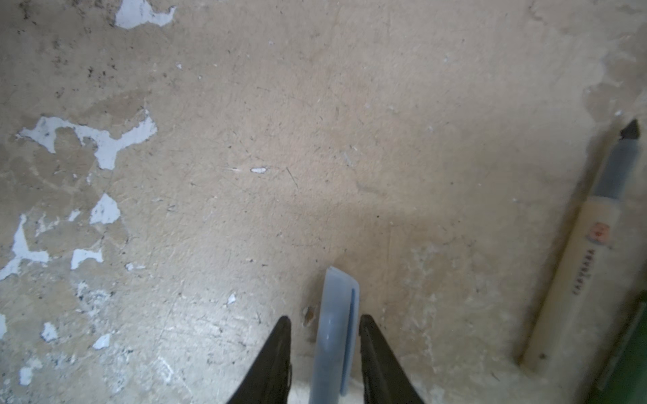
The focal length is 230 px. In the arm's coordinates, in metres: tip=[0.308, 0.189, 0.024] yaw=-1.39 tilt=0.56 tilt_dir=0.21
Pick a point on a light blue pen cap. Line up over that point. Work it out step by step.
Light blue pen cap: at (334, 342)
Where the gripper would land: (320, 329)
Gap right in the image ≈ 0.006 m
Gap up in the image ≈ -0.005 m
Image right, in the arm's axes = (cos(yaw), sin(yaw)) = (cos(-1.39), sin(-1.39)) = (0.180, -0.984)
Image up, in the arm's axes = (-sin(yaw), cos(yaw)) = (0.984, 0.180)
Move = gap right · image right + gap up · image up = 0.006 · (0.180, -0.984) + (-0.005) · (0.984, 0.180) = (-0.004, -0.007) m
Goal = tip + move = (0.308, 0.189) + (-0.004, -0.007) = (0.304, 0.182) m
Length of the move = √((-0.004)² + (-0.007)²) = 0.008 m
Lined up to begin with (within 0.02 m)? 0.008 < 0.02, so yes
